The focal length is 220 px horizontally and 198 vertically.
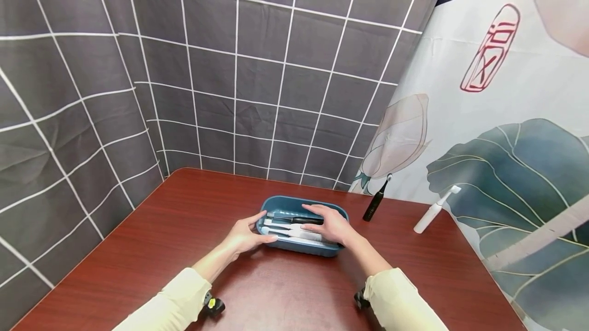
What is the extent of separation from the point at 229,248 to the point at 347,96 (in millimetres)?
511

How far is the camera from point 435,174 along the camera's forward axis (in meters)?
0.714

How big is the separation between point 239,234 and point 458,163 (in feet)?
2.303

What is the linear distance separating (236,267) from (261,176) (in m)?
0.359

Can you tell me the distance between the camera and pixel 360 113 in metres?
0.611

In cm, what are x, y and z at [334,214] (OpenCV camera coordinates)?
(10.9, 13.9, 55.0)

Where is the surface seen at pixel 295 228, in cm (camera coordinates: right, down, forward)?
(1.1, 20.0, 61.7)

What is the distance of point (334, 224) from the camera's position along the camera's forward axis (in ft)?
1.698

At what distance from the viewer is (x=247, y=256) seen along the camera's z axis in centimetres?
53.8

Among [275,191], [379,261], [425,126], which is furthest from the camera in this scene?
[275,191]

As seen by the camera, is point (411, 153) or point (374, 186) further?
point (374, 186)

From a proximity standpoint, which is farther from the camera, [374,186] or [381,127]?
[374,186]

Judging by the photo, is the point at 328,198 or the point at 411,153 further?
the point at 328,198

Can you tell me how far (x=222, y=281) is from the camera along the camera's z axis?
19.21 inches

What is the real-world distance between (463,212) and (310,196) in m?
0.508

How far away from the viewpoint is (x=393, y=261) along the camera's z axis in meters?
0.563

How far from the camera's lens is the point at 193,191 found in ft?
2.201

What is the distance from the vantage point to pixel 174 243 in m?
0.537

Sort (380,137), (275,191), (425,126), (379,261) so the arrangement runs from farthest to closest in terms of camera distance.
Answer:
(275,191) → (380,137) → (425,126) → (379,261)

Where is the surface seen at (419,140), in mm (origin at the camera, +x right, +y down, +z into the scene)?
(382, -84, 646)

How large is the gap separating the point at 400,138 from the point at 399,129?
0.035 metres

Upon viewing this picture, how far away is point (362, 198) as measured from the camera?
0.783 metres

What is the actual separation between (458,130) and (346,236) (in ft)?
1.606
